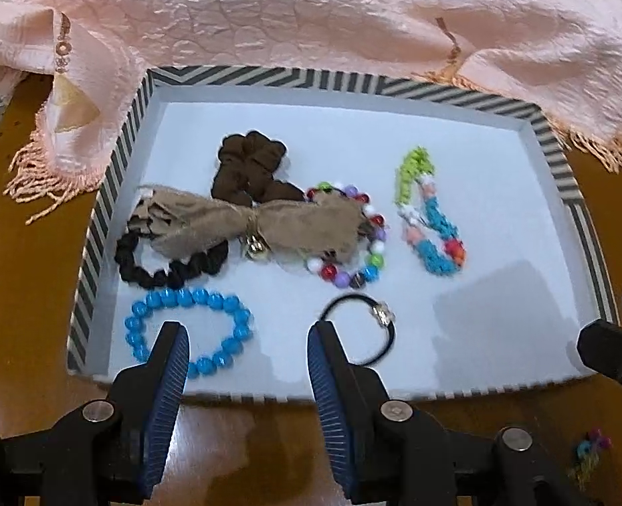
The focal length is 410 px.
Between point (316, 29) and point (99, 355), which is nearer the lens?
Looks like point (99, 355).
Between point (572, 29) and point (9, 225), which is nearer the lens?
Looks like point (9, 225).
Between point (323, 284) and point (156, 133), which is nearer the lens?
Looks like point (323, 284).
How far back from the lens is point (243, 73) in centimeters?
Estimated at 28.1 centimetres.
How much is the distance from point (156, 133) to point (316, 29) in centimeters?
They're about 15.7 centimetres apart.
